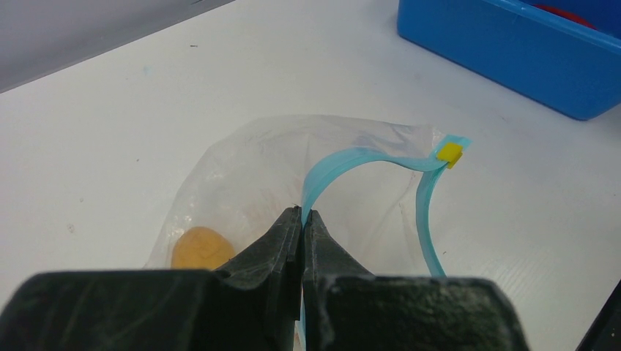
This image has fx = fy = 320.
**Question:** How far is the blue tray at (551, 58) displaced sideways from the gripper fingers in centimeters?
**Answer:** 31.3 centimeters to the right

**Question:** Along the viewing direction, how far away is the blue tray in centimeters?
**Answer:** 41.5 centimeters

